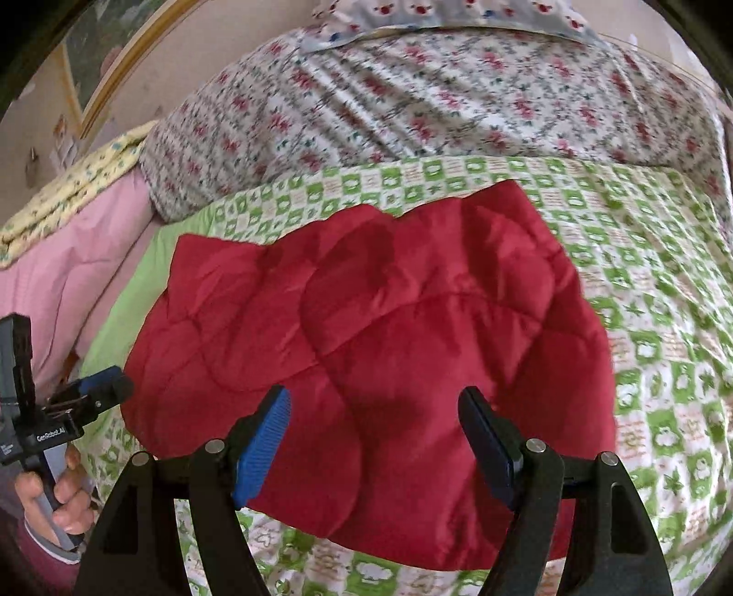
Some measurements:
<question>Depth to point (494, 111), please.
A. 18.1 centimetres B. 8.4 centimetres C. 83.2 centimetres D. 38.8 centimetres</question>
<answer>D</answer>
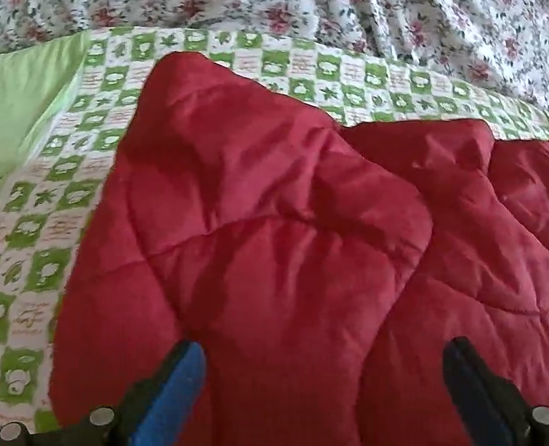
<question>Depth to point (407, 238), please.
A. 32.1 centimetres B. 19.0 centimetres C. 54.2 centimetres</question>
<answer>B</answer>
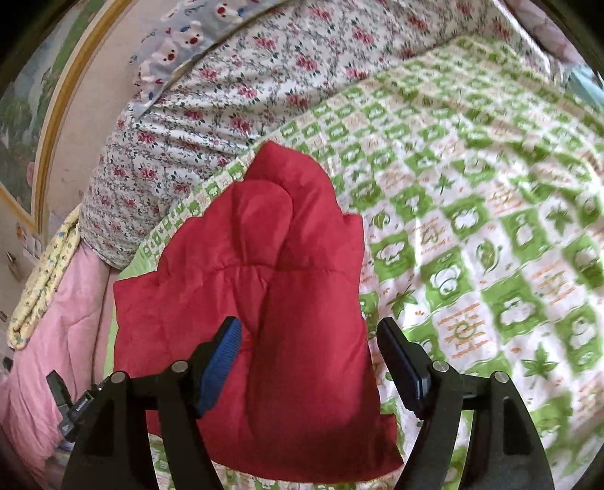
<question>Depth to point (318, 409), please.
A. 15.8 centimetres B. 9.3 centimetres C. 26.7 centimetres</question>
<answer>B</answer>
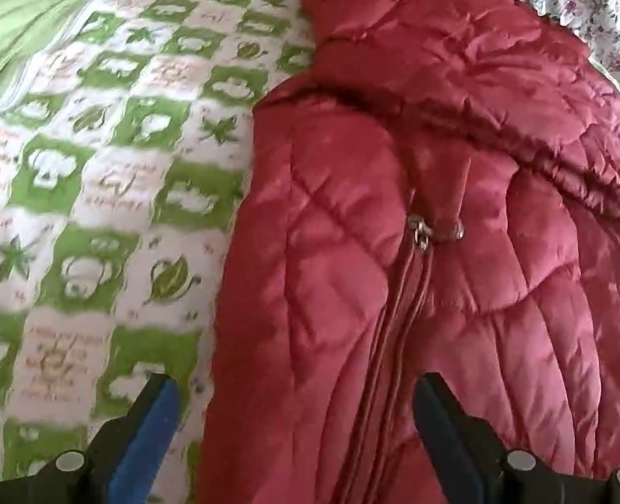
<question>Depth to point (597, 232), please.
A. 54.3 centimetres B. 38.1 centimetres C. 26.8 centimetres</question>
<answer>C</answer>
